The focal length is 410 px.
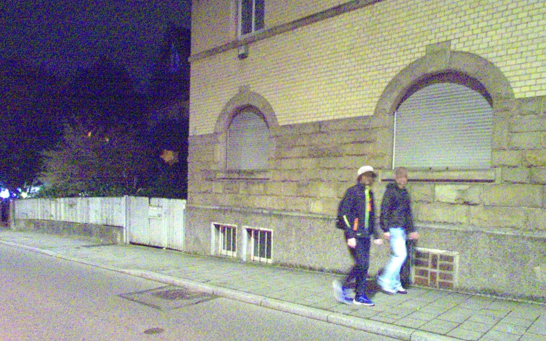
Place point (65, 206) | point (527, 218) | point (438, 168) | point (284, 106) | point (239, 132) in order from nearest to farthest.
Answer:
point (527, 218), point (438, 168), point (284, 106), point (239, 132), point (65, 206)

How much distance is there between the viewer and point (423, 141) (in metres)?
6.64

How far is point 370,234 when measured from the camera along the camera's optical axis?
17.9 ft

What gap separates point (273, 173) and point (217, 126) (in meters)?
2.25

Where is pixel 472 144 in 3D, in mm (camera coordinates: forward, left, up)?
(6070, -3023, 397)

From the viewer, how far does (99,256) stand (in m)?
11.3

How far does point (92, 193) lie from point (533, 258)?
50.4ft

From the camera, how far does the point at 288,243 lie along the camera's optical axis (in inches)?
329

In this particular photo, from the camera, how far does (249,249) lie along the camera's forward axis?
374 inches

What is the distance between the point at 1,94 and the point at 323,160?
29.1 meters

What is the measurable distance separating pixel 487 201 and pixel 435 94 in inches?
75.2

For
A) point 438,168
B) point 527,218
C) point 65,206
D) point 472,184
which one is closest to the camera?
point 527,218

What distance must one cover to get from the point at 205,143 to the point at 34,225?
44.6 ft

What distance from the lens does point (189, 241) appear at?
10.9 m

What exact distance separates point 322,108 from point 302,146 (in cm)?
84

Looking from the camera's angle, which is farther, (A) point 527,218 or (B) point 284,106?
(B) point 284,106

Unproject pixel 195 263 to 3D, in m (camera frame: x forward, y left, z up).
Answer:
(9.29, 1.71, -2.03)

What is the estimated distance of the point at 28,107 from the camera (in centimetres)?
3009

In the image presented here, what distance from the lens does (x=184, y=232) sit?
11062 millimetres

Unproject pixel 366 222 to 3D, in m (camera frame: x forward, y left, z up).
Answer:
(5.34, -1.23, -0.66)

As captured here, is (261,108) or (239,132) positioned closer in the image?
(261,108)

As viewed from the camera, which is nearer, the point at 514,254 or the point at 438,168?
the point at 514,254

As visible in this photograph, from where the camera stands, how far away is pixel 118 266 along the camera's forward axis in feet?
30.6
